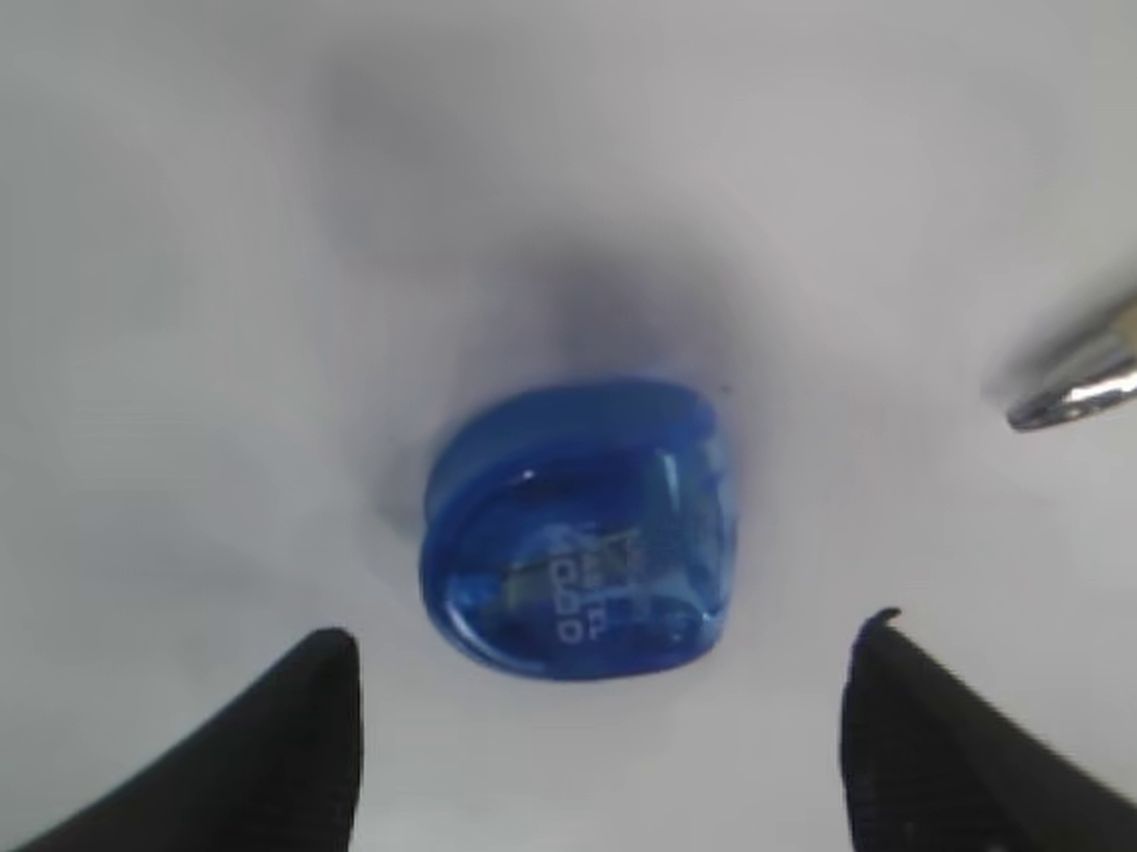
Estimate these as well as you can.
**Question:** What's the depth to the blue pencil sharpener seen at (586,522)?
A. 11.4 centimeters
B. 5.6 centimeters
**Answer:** A

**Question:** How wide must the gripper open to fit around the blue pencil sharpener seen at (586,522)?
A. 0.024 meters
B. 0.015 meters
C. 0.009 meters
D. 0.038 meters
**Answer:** D

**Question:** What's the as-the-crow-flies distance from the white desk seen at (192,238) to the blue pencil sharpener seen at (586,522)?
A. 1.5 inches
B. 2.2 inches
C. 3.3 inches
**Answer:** B

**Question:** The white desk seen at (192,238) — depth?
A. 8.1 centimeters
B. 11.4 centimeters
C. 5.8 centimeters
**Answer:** B

